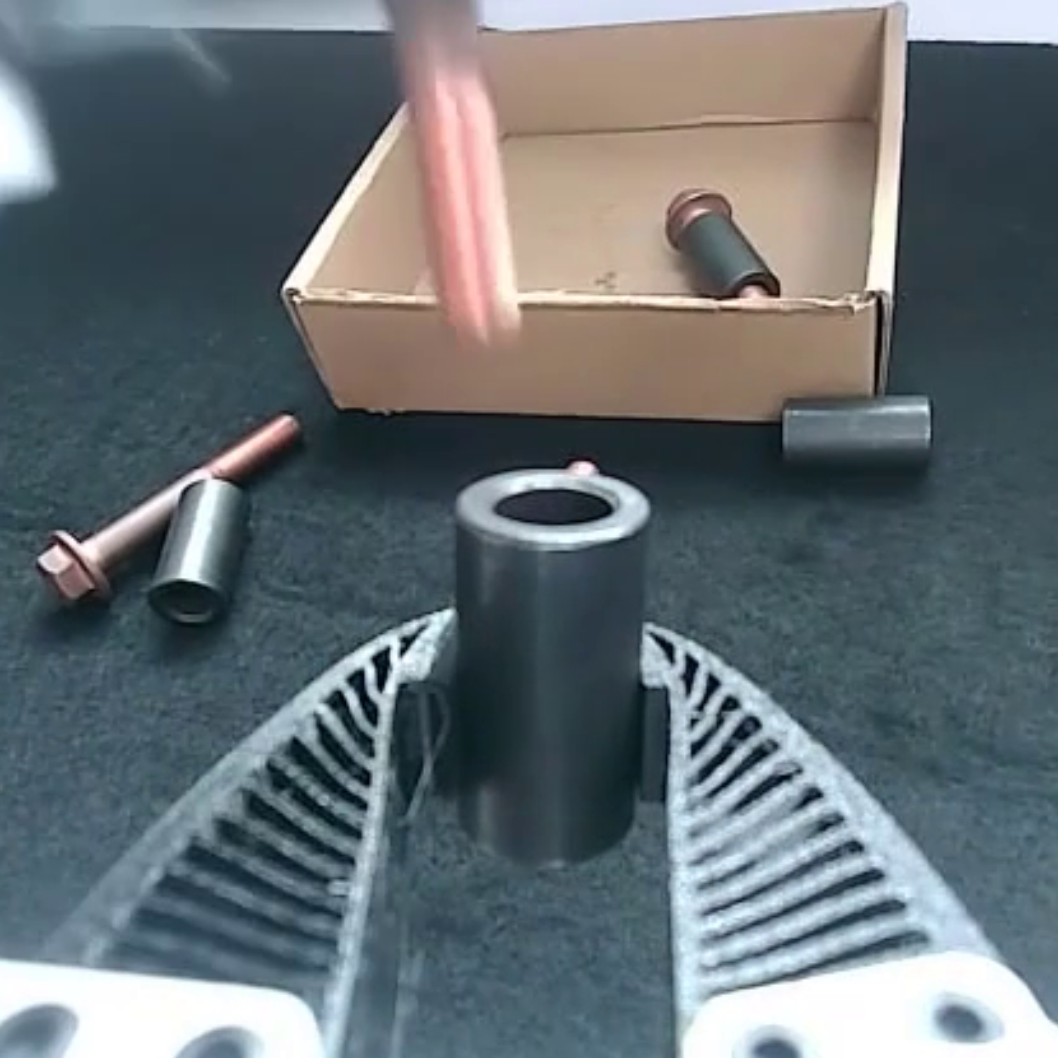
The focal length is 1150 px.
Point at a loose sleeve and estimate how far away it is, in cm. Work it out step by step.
Position in the image: (862, 429)
Edge pixels: (781, 432), (931, 432)
Size in pixels = 931 − 781 = 150 px
True size ≈ 3.5 cm
Distance from the camera = focal length × true size / size in pixels = 1150 × 3.5 / 150 = 26.8 cm
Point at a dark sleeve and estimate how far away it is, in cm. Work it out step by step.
Position in the image: (554, 656)
Edge pixels: (548, 865), (553, 470)
Size in pixels = √((553 − 548)² + (865 − 470)²) = 395 px
True size ≈ 4.3 cm
Distance from the camera = focal length × true size / size in pixels = 1150 × 4.3 / 395 = 12.5 cm
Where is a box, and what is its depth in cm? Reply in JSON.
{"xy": [579, 358], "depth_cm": 29.0}
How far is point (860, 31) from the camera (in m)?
0.376
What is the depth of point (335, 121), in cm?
46.7
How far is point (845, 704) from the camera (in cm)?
23.4
